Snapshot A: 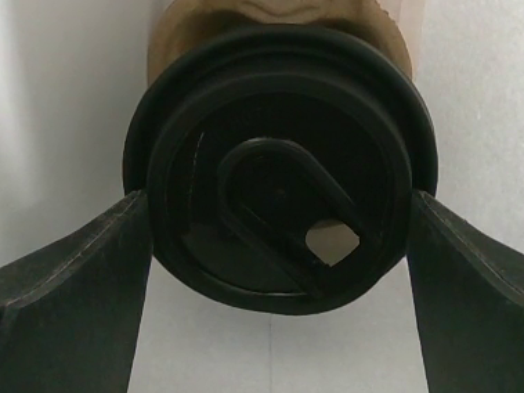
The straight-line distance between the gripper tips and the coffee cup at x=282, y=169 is fourteen millimetres.
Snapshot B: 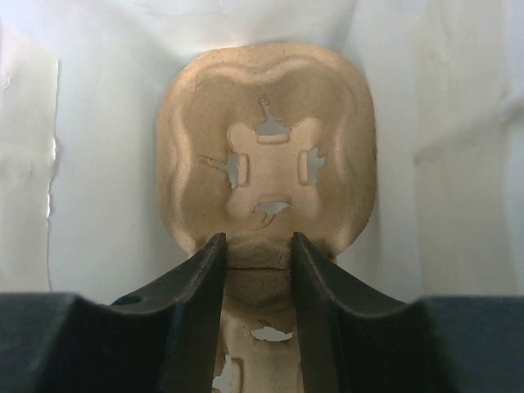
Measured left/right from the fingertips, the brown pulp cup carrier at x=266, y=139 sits three millimetres to the right.
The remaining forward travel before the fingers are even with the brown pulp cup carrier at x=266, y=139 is sixty-two millimetres.
